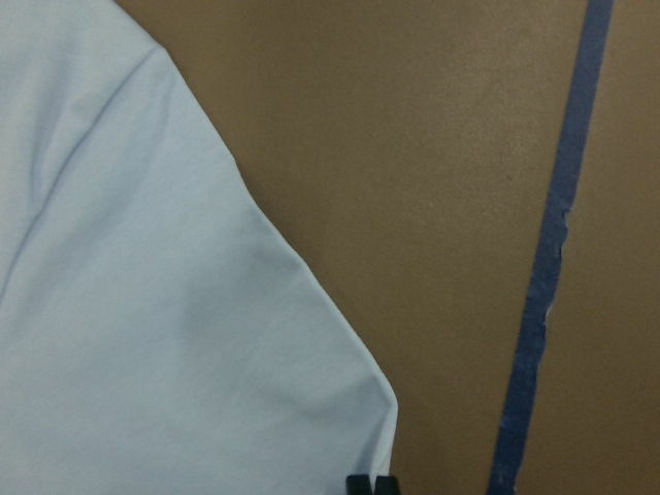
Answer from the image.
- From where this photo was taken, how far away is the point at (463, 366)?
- ~6.8 inches
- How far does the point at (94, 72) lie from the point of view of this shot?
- ~7.9 inches
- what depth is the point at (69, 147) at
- ~7.8 inches
